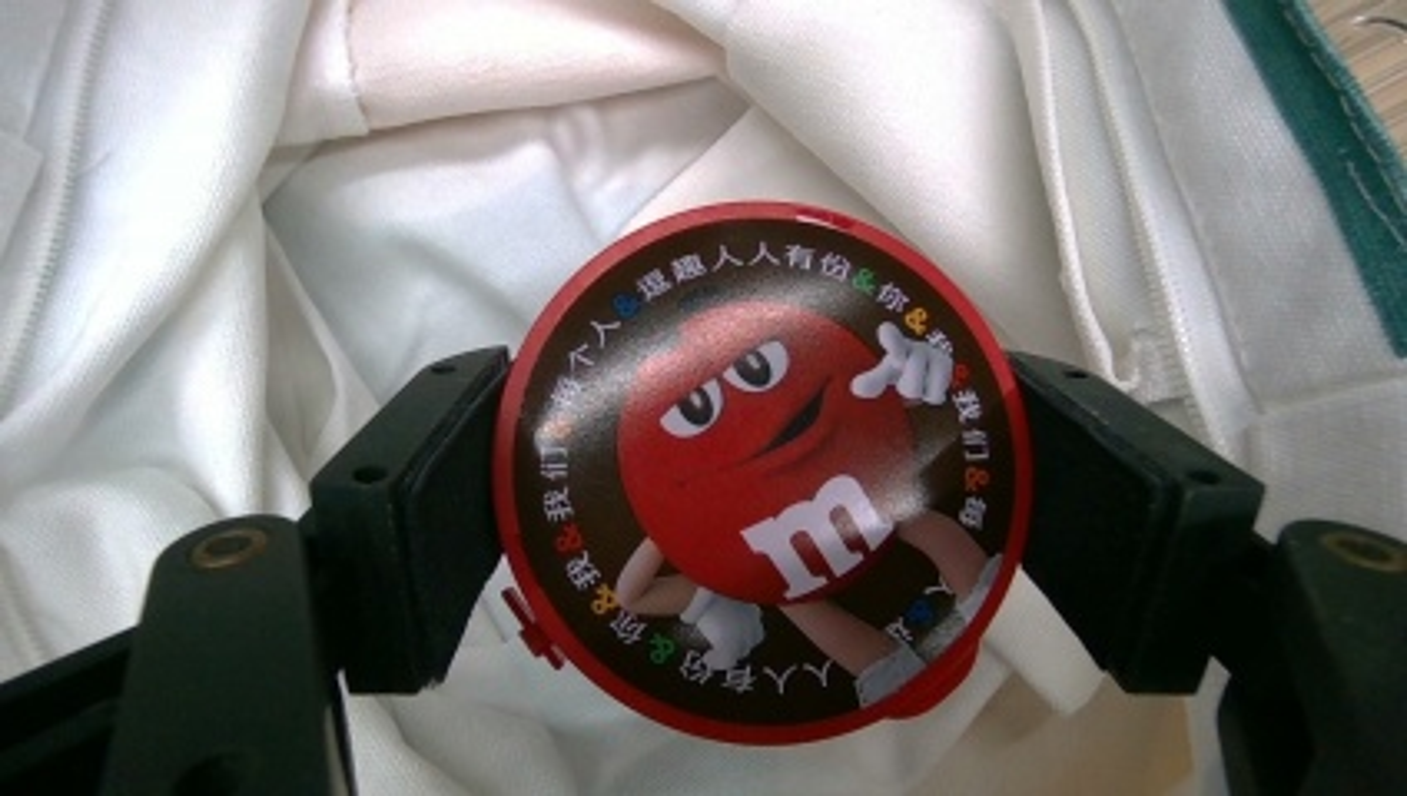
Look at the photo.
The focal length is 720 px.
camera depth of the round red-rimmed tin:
0.080 m
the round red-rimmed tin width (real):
0.060 m
